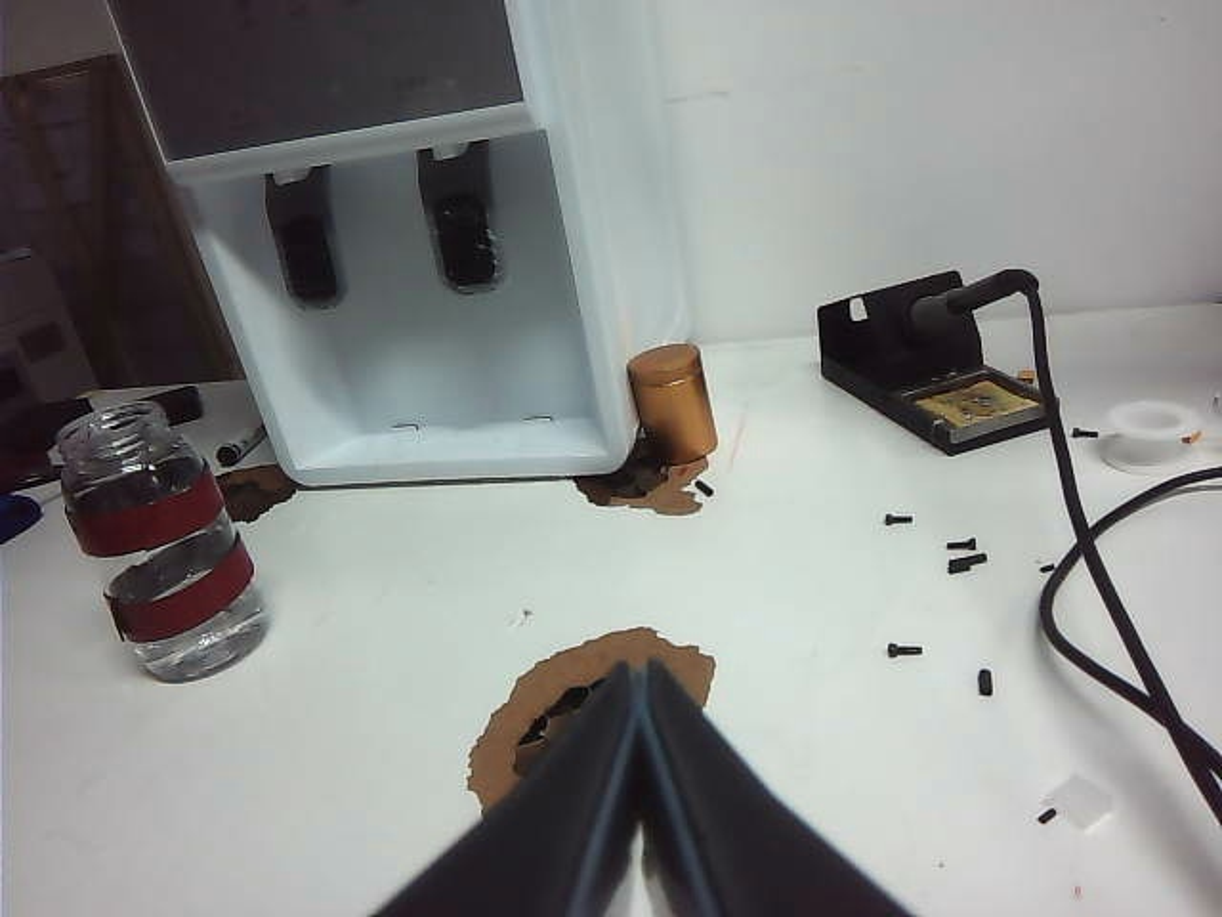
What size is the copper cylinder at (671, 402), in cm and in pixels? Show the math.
Physical span ~ 7.7 cm
Endpoints: (660, 346), (684, 462)
Span in the image = sqrt((684 - 660)**2 + (462 - 346)**2) = 118 px
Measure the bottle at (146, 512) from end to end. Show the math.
Physical span ~ 13.5 cm
Endpoints: (102, 412), (217, 670)
Span in the image = sqrt((217 - 102)**2 + (670 - 412)**2) = 282 px
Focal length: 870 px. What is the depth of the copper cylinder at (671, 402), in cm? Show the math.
Depth = focal length * physical span / span in the image = 870 * 7.7 / 118 = 56.8 cm
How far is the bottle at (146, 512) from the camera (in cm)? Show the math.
Depth = focal length * physical span / span in the image = 870 * 13.5 / 282 = 41.6 cm
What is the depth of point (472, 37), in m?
0.437
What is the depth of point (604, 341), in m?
0.518
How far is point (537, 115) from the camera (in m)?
0.451
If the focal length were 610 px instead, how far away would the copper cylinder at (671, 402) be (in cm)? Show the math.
Depth = focal length * physical span / span in the image = 610 * 7.7 / 118 = 39.8 cm
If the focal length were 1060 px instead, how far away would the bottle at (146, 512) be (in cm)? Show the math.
Depth = focal length * physical span / span in the image = 1060 * 13.5 / 282 = 50.7 cm
